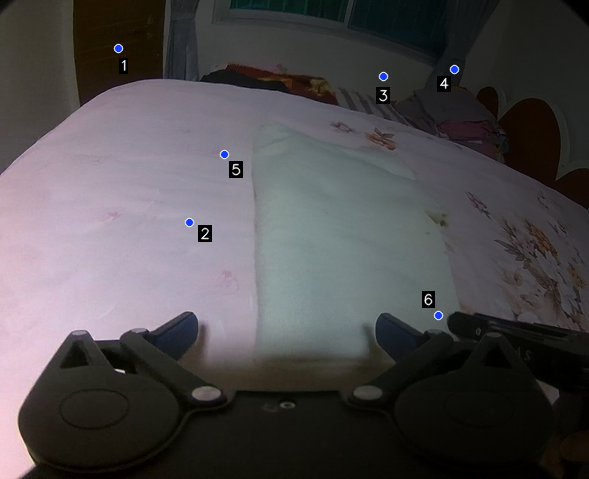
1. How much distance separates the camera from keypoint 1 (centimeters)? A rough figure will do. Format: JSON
{"answer_cm": 118}
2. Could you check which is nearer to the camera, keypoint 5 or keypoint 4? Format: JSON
{"answer": "keypoint 5"}
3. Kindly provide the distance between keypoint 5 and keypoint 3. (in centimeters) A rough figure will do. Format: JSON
{"answer_cm": 184}
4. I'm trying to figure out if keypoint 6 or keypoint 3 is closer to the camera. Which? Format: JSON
{"answer": "keypoint 6"}
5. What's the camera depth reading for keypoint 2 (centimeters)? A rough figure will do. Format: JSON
{"answer_cm": 23}
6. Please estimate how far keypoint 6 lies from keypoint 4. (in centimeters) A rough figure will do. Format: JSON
{"answer_cm": 207}
